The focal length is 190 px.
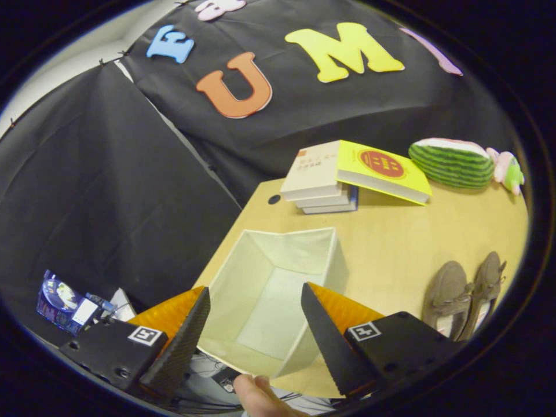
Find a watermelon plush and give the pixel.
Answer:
[452,162]

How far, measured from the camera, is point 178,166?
839 mm

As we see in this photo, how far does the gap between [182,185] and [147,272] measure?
0.55 metres

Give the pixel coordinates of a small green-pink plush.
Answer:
(510, 171)

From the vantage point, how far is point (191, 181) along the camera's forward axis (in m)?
0.89

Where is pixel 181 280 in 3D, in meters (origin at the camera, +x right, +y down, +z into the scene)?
(-0.513, 0.450, 0.863)

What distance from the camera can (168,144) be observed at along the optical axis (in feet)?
2.60

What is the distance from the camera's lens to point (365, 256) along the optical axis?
38.6cm

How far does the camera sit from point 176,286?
838mm

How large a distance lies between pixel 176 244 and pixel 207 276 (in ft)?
1.32

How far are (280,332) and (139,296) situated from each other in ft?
2.71

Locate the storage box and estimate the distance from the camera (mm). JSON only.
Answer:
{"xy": [275, 289], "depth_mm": 420}

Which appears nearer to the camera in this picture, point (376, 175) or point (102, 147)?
point (376, 175)

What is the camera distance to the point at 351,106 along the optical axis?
22.01 inches

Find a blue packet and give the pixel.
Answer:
(64, 301)

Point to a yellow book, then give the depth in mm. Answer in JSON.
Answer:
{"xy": [383, 171], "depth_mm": 423}

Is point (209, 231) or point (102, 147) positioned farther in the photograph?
point (209, 231)

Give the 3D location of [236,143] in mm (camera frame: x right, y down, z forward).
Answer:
(-189, -355, 832)

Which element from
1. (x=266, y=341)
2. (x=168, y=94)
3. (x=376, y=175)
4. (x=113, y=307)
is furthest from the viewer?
(x=168, y=94)

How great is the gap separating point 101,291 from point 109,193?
574mm

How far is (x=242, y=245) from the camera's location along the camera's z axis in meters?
0.36

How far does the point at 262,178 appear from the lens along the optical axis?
3.182 feet
